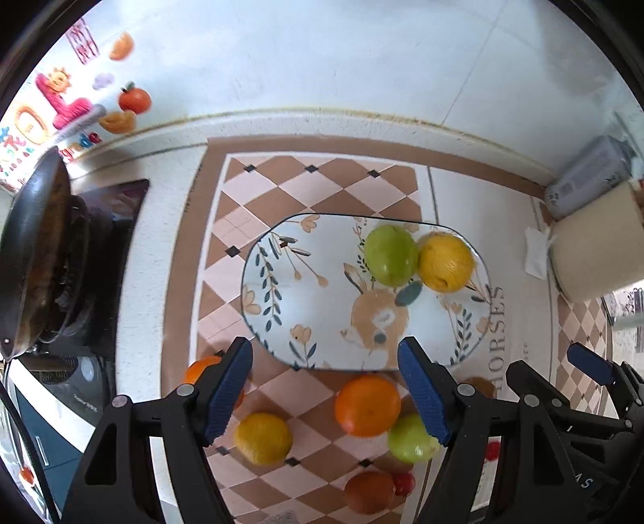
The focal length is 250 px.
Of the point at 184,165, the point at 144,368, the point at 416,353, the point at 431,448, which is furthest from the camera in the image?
the point at 184,165

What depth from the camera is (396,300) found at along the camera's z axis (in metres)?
0.260

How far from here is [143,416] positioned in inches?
2.23

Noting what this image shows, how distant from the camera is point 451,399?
0.224ft

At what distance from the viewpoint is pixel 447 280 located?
216 millimetres

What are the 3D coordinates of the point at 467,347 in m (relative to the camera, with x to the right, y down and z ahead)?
(0.158, 0.081, 0.230)

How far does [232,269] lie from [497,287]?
0.340 m

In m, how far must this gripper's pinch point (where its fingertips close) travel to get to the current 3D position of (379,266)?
0.120

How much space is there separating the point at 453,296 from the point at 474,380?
10.1 centimetres

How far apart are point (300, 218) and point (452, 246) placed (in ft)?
0.521

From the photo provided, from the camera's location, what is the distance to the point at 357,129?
0.300 metres

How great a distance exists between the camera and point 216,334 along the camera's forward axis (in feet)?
0.827

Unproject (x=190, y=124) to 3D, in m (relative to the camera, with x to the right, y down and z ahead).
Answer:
(-0.195, -0.219, 0.276)

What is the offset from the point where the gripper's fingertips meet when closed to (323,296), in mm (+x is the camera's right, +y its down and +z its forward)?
(0, -11, 128)

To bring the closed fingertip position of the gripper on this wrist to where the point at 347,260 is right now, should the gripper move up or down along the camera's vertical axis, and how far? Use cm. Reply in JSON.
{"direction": "up", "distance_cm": 5.0}

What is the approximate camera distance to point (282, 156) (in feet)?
1.015

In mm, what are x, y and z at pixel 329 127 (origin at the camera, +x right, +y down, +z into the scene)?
(8, -202, 298)

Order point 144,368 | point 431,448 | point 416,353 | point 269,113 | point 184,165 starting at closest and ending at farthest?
point 416,353
point 431,448
point 144,368
point 269,113
point 184,165

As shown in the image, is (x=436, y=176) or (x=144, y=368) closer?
(x=144, y=368)

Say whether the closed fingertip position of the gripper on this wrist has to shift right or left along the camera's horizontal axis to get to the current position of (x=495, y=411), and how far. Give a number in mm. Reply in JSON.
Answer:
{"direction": "right", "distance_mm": 60}

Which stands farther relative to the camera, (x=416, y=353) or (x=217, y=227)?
(x=217, y=227)

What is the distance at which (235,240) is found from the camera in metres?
0.279

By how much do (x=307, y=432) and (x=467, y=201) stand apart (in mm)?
366

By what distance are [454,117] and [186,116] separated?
0.386 meters

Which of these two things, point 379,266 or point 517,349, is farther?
point 517,349

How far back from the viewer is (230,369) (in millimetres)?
89

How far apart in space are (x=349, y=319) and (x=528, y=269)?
28.9 cm
